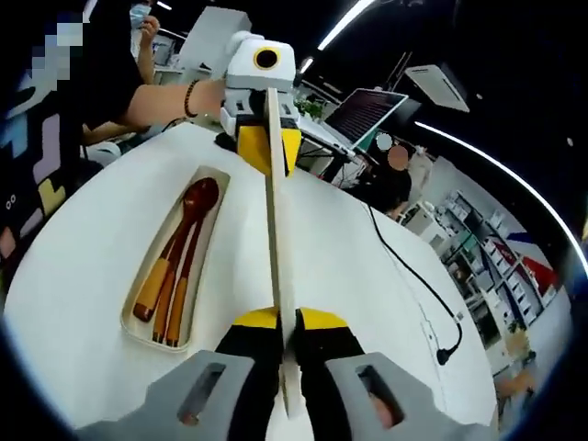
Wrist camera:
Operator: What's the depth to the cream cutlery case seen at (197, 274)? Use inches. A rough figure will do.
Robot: approximately 6 inches
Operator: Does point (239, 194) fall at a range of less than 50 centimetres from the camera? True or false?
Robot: true
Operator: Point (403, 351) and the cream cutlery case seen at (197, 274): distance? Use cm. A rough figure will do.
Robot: approximately 29 centimetres
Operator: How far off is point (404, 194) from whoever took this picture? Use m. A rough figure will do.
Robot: approximately 1.77 metres
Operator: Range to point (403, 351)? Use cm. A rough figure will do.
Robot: approximately 20 centimetres
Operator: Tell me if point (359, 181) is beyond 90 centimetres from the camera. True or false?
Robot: true
